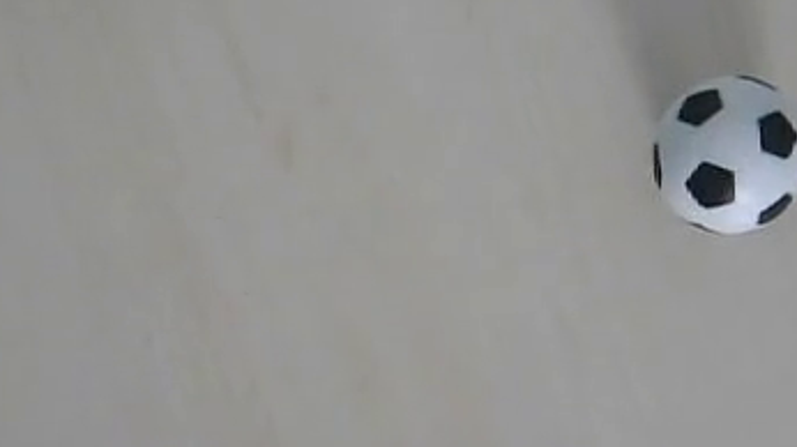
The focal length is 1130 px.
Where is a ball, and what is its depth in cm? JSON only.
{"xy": [731, 155], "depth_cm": 24.6}
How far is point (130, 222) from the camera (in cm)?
29.3
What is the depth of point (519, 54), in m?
0.28
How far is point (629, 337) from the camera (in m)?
0.28
